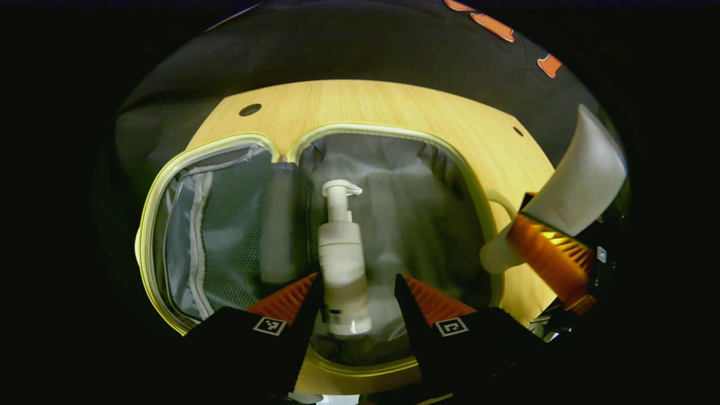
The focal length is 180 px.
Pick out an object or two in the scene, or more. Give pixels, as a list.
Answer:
- white pump bottle (341,252)
- suitcase (147,219)
- white tube (579,179)

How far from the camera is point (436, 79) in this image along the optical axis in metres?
0.365
